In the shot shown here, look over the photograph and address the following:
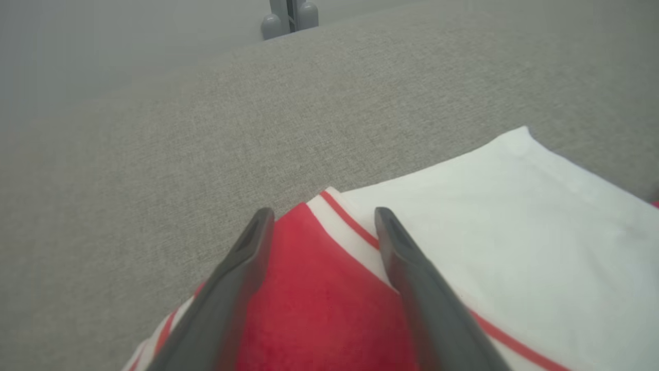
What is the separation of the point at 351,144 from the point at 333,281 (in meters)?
0.078

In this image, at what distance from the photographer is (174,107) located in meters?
0.166

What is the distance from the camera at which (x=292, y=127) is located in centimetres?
15.3

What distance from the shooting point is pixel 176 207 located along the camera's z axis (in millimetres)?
128

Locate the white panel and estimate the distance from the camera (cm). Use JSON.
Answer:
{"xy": [515, 232], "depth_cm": 11.5}

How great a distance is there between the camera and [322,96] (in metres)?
0.166

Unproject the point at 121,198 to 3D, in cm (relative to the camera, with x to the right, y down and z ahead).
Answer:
(-11.2, 0.1, 13.2)

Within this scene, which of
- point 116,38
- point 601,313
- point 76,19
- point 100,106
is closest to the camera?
point 601,313

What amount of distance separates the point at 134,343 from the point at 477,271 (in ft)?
0.481

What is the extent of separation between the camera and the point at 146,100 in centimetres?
17.2

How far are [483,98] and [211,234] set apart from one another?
0.183 m

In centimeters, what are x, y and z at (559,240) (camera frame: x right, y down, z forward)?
(10.6, 2.0, 11.2)

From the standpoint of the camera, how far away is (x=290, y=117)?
0.514ft

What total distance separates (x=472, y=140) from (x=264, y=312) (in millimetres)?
143

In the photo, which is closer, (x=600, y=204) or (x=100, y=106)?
(x=600, y=204)

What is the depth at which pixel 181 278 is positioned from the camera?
4.39 inches

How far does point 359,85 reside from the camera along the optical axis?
0.170 m

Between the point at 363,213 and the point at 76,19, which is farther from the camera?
the point at 76,19
